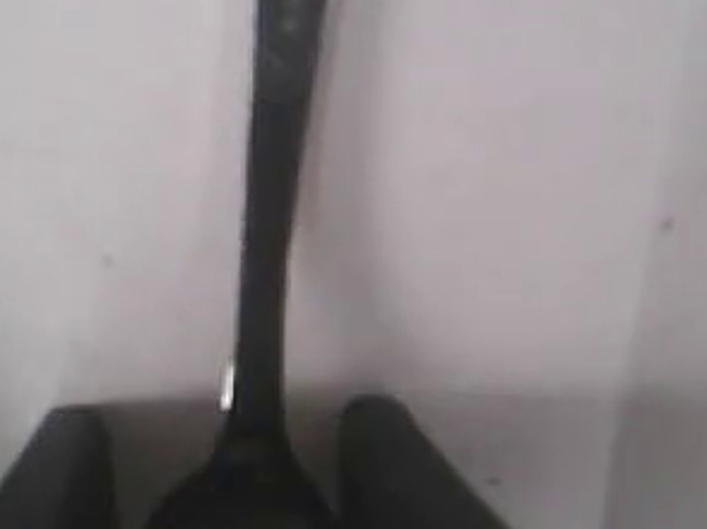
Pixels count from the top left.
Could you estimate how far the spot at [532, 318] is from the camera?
12 cm
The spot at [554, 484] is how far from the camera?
13 cm
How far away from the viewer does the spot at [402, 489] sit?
10 cm
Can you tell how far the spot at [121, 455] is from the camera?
12 cm
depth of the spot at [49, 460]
10 cm
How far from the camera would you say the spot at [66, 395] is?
12 cm
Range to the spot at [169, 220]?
11 cm
